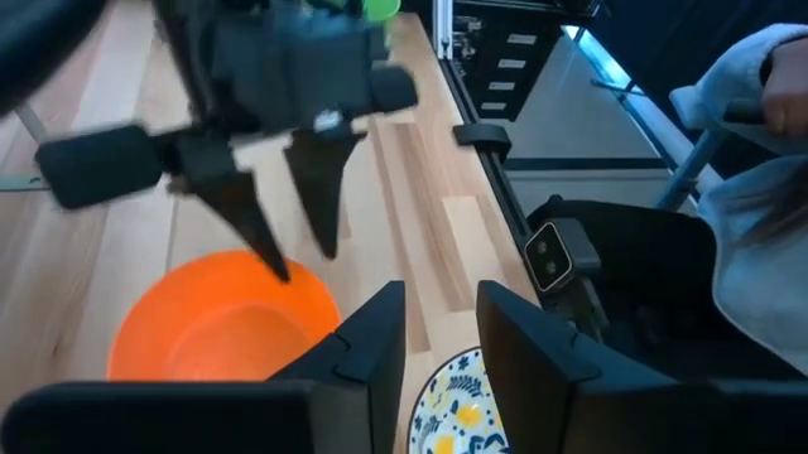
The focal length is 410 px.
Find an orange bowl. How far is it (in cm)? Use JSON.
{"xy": [222, 323], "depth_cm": 26.7}
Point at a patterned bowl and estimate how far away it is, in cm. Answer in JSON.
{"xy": [456, 423], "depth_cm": 24.5}
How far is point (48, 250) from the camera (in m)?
0.278
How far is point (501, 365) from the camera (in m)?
0.087
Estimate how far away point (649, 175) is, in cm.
181.3
